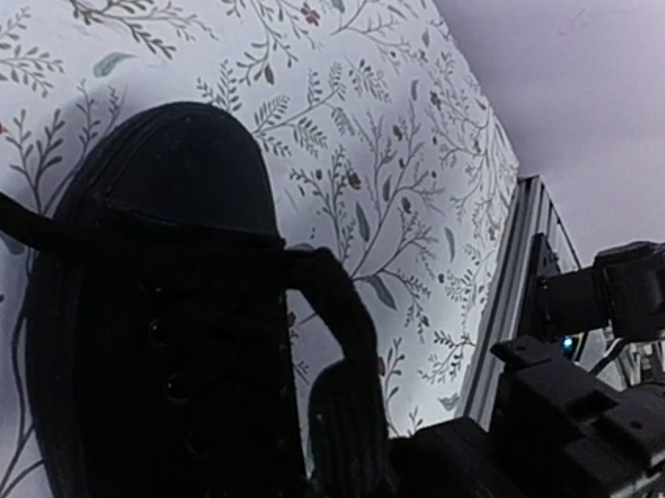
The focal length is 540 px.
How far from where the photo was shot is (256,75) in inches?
10.53

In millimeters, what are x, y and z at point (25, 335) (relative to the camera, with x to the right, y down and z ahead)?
(-94, 28, 144)

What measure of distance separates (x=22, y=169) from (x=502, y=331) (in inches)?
14.77

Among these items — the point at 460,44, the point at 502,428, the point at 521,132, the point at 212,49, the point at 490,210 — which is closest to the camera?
the point at 502,428

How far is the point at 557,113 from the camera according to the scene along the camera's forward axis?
0.599 m

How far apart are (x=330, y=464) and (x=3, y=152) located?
0.145 metres

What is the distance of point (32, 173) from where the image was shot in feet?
0.528

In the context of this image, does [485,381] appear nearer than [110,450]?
No

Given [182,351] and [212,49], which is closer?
[182,351]

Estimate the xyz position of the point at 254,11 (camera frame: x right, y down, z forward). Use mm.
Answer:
(-45, -134, 280)

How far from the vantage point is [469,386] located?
1.179ft

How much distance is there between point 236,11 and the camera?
0.267m

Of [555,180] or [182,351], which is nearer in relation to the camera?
[182,351]

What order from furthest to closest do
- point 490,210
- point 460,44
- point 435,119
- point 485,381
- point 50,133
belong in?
point 460,44 > point 490,210 > point 435,119 > point 485,381 > point 50,133

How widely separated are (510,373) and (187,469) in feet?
0.301

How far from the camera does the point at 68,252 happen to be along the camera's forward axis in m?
0.128

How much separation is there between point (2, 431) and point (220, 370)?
2.81 inches

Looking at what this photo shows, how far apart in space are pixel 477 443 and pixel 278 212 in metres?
0.148

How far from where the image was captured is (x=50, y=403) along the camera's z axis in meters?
0.125

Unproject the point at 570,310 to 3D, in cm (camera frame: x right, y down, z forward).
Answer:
(21.4, 5.8, 45.0)

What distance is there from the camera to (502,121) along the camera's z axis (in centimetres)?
62.8

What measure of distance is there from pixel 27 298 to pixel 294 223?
0.139m

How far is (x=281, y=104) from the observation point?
278 mm
